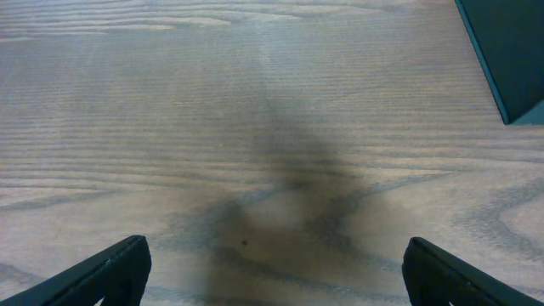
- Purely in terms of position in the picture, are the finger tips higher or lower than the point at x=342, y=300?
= higher
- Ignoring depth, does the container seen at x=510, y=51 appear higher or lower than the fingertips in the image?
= higher
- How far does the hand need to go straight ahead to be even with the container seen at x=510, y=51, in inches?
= 6.1
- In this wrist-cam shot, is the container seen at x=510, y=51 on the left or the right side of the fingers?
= right
